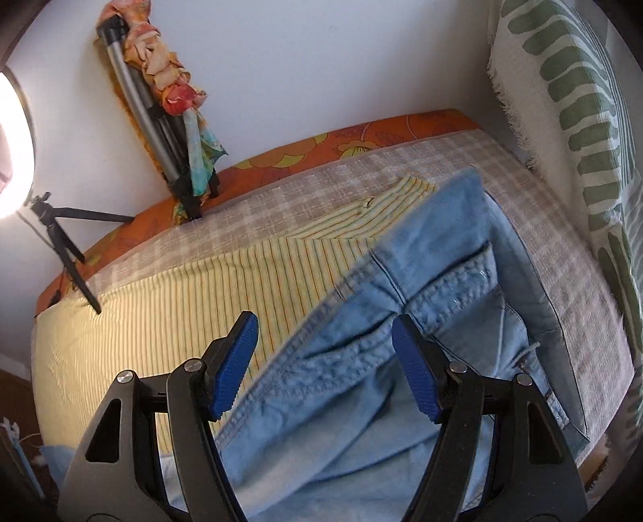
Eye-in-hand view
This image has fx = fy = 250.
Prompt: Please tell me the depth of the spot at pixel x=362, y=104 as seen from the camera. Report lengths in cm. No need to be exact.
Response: 33 centimetres.

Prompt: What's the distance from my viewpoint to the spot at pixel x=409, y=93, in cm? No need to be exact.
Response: 33 centimetres.

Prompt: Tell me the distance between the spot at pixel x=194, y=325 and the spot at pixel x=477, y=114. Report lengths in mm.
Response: 628 millimetres.

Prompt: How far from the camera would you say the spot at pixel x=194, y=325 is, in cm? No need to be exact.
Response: 23 centimetres.

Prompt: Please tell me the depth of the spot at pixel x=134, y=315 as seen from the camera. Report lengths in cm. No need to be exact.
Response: 25 centimetres.

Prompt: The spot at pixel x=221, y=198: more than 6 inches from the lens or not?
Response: Yep.

